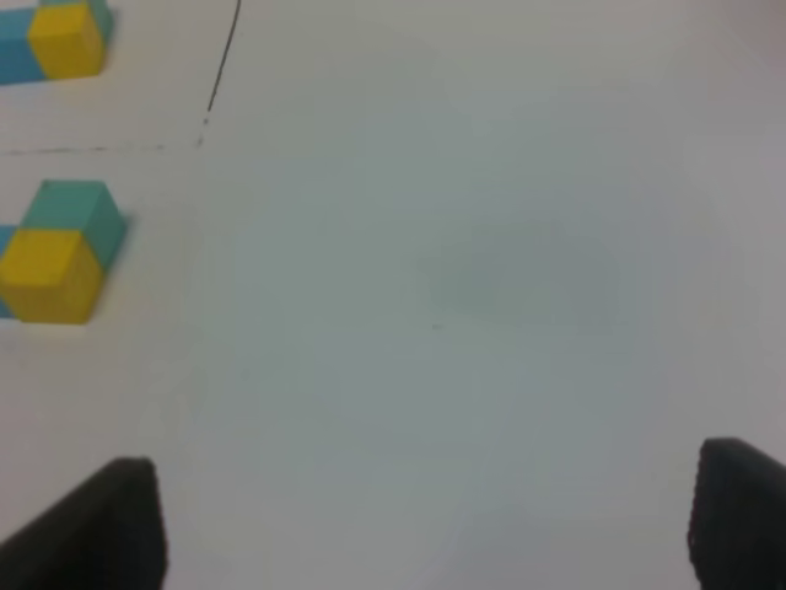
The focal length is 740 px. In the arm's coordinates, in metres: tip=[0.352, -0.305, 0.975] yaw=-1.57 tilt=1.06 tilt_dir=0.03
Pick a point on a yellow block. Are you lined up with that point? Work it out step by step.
Yellow block: at (49, 277)
Where the gripper would land if it went straight down: below the picture
Error right in the picture: about -0.172 m
Error up in the picture: about 0.179 m
Picture right, in the arm's axes = (cos(yaw), sin(yaw)) = (cos(-1.57), sin(-1.57)) = (0.001, -1.000)
Picture up, in the arm's axes = (-sin(yaw), cos(yaw)) = (1.000, 0.001)
Move = error right * picture right + error up * picture up = -0.172 * (0.001, -1.000) + 0.179 * (1.000, 0.001) = (0.179, 0.172) m
Goal = tip + move = (0.352, -0.305) + (0.179, 0.172) = (0.531, -0.133) m
Length of the move = sqrt(0.179^2 + 0.172^2) = 0.248 m
Lined up (within 0.02 m)? 0.248 >= 0.02, so no
